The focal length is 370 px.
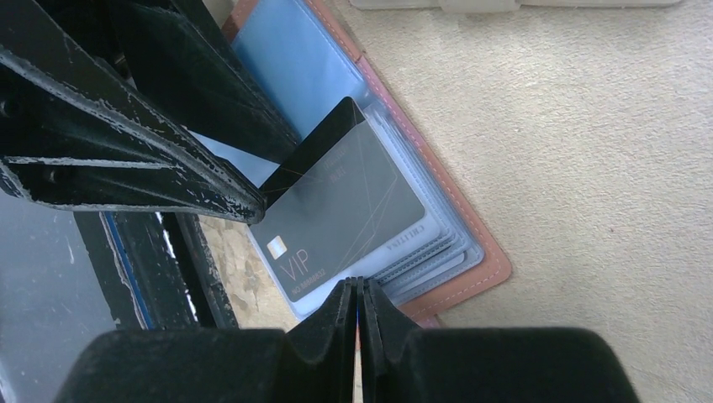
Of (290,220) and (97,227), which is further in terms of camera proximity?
(97,227)

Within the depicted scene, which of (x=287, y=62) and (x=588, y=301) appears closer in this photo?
(x=588, y=301)

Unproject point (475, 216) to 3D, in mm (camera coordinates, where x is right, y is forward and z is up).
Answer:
(42, 136, -4)

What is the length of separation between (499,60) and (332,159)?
0.230 ft

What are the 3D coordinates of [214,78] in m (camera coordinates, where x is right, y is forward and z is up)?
(-0.060, 0.146, 0.051)

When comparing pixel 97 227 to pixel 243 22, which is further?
pixel 97 227

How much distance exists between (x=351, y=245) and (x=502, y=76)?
8.3 cm

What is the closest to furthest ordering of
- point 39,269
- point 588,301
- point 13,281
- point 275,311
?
1. point 588,301
2. point 275,311
3. point 39,269
4. point 13,281

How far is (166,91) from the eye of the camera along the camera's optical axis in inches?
6.19

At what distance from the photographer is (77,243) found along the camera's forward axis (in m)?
0.30

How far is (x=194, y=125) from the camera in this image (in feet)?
0.54

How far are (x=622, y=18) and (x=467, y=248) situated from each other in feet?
0.28

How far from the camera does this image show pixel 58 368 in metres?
0.40

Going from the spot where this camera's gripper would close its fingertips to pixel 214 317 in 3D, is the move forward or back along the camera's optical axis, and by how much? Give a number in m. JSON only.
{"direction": "forward", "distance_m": 0.097}

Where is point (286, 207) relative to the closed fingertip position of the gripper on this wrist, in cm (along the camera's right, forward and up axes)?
(-3.2, 1.8, 3.5)

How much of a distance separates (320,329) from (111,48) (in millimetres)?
144

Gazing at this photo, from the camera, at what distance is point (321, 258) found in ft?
0.52

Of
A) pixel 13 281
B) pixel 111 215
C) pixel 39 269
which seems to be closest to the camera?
pixel 111 215

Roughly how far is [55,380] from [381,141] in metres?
0.51

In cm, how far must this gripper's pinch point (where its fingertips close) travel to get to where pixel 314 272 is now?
2.6

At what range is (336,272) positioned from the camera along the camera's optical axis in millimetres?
156

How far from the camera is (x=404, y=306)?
0.15 m

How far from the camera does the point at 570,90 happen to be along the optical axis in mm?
113

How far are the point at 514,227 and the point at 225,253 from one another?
0.16 m

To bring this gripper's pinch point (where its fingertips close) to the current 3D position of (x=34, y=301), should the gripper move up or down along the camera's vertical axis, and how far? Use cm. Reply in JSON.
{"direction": "down", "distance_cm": 6.8}

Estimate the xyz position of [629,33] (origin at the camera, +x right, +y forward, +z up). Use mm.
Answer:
(76, 103, 49)

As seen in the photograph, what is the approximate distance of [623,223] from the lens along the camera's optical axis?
11.4 centimetres
